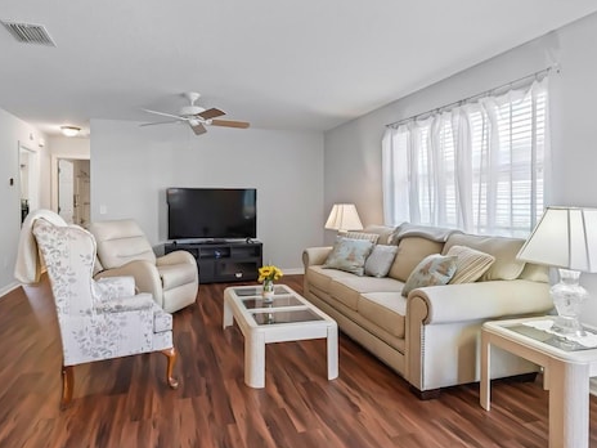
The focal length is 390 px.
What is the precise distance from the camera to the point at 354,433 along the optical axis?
6.81 ft

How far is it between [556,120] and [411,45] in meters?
1.14

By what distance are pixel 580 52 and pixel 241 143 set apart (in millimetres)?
4371

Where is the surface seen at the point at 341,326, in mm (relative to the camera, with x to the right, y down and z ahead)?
(368, 897, 3472)

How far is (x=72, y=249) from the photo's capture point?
2.19 m

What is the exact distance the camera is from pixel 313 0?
2.23m

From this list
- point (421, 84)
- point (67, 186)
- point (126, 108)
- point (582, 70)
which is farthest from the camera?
point (67, 186)

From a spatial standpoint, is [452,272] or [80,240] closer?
[80,240]

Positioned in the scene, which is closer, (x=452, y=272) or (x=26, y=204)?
(x=452, y=272)

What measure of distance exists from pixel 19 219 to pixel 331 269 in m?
4.51

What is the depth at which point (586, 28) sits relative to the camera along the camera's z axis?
2.58 metres

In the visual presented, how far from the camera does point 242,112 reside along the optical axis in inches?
196

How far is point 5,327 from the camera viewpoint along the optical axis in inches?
141

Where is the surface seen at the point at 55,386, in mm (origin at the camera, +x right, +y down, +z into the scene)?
(-1594, 1063, 2468)

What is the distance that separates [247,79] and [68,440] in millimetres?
3104

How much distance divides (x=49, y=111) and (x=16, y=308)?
8.05ft

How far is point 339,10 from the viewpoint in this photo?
2364 mm

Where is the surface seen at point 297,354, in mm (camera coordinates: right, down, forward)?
(-16, 1042, 3139)

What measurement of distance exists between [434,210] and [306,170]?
281 centimetres

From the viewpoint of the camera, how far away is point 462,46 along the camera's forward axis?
298 centimetres

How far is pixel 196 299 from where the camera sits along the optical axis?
4.69 meters

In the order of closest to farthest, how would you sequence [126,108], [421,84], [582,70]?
1. [582,70]
2. [421,84]
3. [126,108]

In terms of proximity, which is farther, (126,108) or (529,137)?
(126,108)
